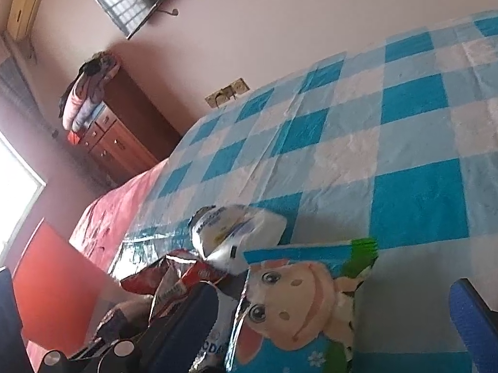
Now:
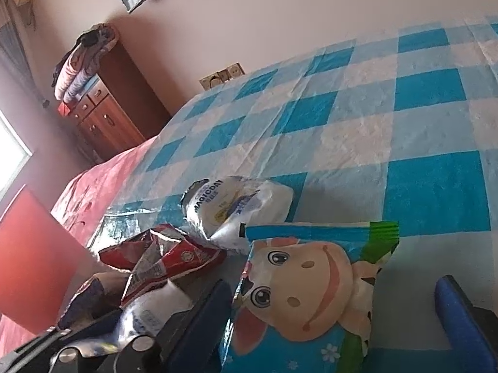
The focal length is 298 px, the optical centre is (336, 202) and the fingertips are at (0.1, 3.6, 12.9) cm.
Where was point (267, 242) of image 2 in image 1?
[262, 265]
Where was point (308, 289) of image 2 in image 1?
[296, 304]
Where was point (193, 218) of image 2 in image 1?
[196, 242]
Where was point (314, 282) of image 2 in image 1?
[302, 298]
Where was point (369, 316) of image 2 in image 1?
[350, 325]
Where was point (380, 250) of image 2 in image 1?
[359, 265]
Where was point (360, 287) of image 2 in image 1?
[341, 300]
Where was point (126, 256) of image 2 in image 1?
[146, 282]
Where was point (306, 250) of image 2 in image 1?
[295, 269]
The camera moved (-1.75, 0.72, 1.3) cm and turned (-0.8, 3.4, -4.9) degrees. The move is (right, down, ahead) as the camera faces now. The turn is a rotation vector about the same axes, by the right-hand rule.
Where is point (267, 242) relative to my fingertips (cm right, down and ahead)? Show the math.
Match in image 1: (262, 265)
Lens distortion: small
Corrected for the turn = (262, 265) rotated by (0.8, -3.4, 4.9) degrees = (238, 254)
Shift in x = 238 - 267 = -29 px
Pixels from centre = 238 - 336 = -98 px
Depth = (focal length · move right - pixels from centre · move ahead) / shift = (298 · (-1.75) - (-98) · 1.3) / (-29) = (-521.5 - (-127.4)) / (-29) = -394.1 / (-29) = 13.6 cm
Right of the camera = (x - centre x) · depth / focal length = (267 - 336) · 13.6 / 298 = -3.1 cm
Down from the camera = (y - centre y) · depth / focal length = (242 - 202) · 13.6 / 298 = 1.8 cm
Offset = (right, down, depth) - fingertips = (-3.1, 1.8, 13.6) - (0.1, 3.6, 12.9) = (-3.2, -1.8, 0.7) cm
Would the fingertips close on that exact spot? maybe
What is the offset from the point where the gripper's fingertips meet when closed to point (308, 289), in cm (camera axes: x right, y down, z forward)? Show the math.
Match in image 1: (296, 304)
Lens distortion: small
Corrected for the turn = (296, 304) rotated by (0.8, -3.4, 4.9) degrees = (270, 296)
Shift in x = 270 - 308 = -38 px
Pixels from centre = 270 - 336 = -66 px
Depth = (focal length · move right - pixels from centre · move ahead) / shift = (298 · (-1.75) - (-66) · 1.3) / (-38) = (-521.5 - (-85.8)) / (-38) = -435.7 / (-38) = 11.5 cm
Right of the camera = (x - centre x) · depth / focal length = (308 - 336) · 11.5 / 298 = -1.1 cm
Down from the camera = (y - centre y) · depth / focal length = (289 - 202) · 11.5 / 298 = 3.4 cm
Offset = (right, down, depth) - fingertips = (-1.1, 3.4, 11.5) - (0.1, 3.6, 12.9) = (-1.2, -0.2, -1.4) cm
Would the fingertips close on that exact spot? yes
